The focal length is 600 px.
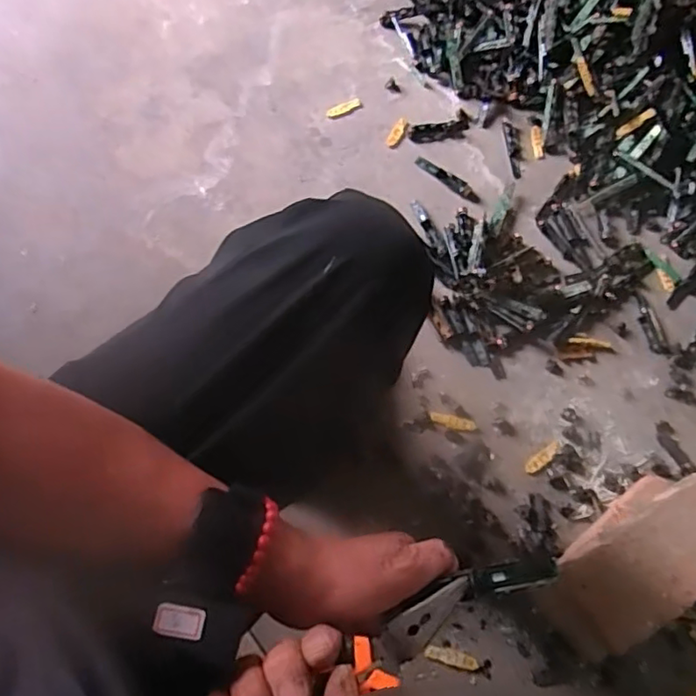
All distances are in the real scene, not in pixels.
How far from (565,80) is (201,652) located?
35.71 inches

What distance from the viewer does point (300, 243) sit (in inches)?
13.75

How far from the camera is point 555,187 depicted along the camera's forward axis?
89.2cm

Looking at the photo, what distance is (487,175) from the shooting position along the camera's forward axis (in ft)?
2.977

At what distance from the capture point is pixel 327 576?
32.7 cm

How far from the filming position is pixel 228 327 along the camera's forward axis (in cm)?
34.5

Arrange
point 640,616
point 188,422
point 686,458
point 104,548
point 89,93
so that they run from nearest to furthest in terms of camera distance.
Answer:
point 104,548 → point 188,422 → point 640,616 → point 686,458 → point 89,93

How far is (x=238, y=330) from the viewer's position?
34.2cm

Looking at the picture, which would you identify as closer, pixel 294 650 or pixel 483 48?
pixel 294 650

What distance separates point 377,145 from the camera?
91.6 centimetres

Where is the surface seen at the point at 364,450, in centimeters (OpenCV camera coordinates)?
(2.1, 13.4, 78.7)

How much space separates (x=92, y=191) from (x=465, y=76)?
1.961ft

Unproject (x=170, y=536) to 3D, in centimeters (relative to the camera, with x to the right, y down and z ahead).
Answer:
(-9.1, 9.7, 30.6)

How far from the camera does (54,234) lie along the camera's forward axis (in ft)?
2.714

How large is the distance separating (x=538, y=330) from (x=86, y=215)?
65.5 cm

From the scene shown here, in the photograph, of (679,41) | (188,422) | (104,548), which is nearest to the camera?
(104,548)

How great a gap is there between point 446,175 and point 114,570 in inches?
29.59

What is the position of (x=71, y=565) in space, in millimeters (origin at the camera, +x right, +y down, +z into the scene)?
(-130, 103, 281)

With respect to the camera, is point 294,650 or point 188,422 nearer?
point 294,650

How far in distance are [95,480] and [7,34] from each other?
1015 mm

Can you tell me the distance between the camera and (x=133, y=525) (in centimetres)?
29.8
